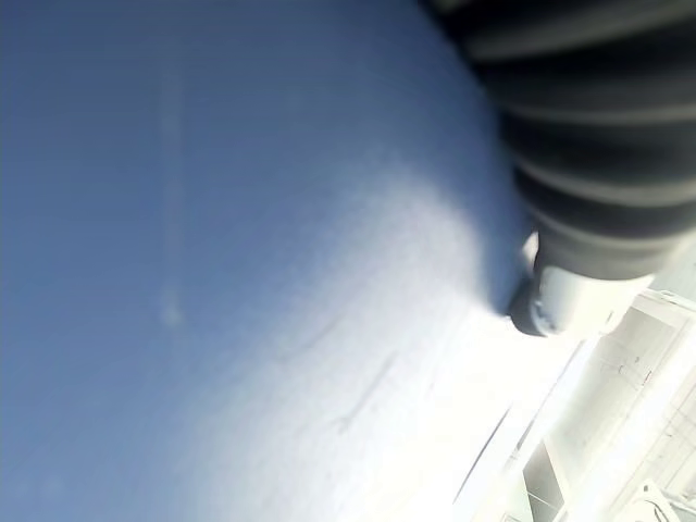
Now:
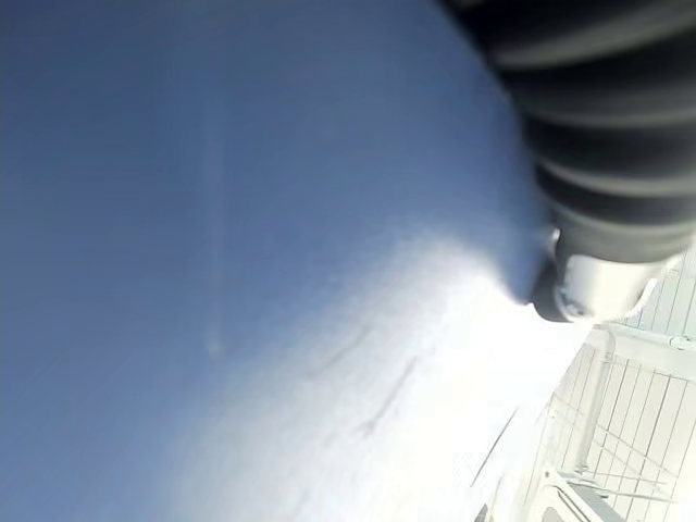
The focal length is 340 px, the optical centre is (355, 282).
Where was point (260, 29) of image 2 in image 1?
out of view
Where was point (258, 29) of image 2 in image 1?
out of view
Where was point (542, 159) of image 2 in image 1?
on the gripper
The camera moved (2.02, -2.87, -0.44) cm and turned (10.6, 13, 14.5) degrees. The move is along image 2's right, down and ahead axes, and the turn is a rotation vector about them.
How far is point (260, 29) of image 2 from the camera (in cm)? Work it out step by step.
In image 1: out of view, so can't triangulate
Depth by eye ≈ 4.3 cm
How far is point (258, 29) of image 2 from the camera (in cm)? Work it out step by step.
In image 1: out of view, so can't triangulate
Depth by eye ≈ 4.3 cm
